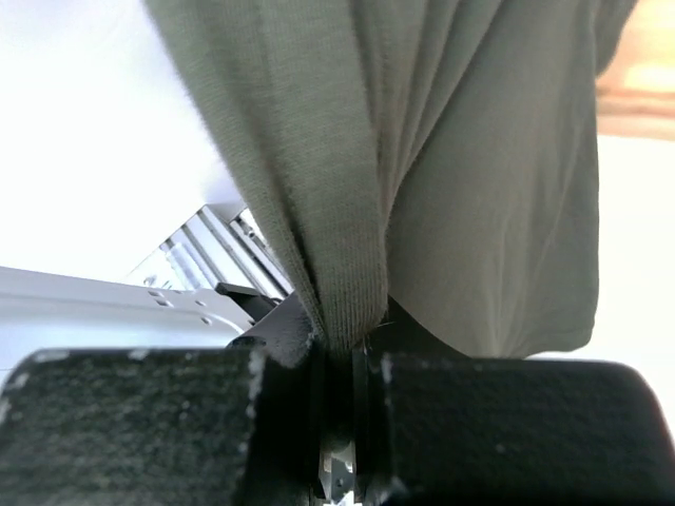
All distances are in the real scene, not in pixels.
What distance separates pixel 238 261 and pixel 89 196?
0.608 ft

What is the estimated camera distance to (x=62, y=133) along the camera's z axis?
0.421 metres

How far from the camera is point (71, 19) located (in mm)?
378

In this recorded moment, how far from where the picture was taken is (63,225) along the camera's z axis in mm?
471

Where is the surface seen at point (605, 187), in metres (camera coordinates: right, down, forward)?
(0.261, -0.068, 0.405)

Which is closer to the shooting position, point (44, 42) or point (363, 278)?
point (363, 278)

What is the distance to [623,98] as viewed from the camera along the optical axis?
1.299 feet

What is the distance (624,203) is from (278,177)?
0.419 metres

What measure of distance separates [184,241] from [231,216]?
72mm

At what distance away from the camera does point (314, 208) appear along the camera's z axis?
83 millimetres

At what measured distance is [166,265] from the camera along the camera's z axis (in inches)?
21.76

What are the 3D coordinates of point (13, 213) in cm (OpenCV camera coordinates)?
(-34.8, -4.5, 43.1)

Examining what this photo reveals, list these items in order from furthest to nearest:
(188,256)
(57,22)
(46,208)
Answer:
(188,256) → (46,208) → (57,22)

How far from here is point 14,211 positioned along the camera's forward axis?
431 millimetres

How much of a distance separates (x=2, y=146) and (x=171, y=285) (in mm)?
225

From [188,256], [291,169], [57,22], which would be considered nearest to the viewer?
[291,169]

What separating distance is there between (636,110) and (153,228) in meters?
0.566

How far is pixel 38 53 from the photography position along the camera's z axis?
375mm

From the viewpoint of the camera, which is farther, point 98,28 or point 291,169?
point 98,28

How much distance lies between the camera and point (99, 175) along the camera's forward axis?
0.467 m

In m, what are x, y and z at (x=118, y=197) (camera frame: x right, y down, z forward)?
(-0.270, -0.070, 0.494)

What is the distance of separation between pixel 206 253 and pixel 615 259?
1.495 feet

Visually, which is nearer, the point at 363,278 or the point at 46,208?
the point at 363,278
